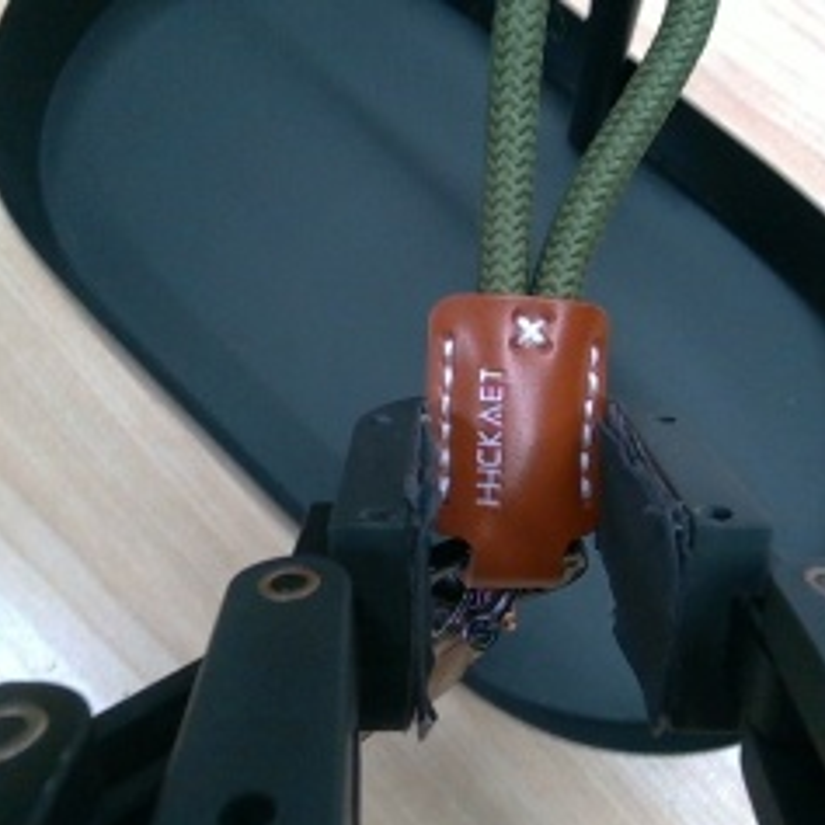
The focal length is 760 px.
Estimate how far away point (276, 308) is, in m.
0.228
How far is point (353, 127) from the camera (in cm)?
24.0
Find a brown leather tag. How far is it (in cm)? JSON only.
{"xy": [516, 346], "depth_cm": 8.3}
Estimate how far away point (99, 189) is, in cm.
23.8
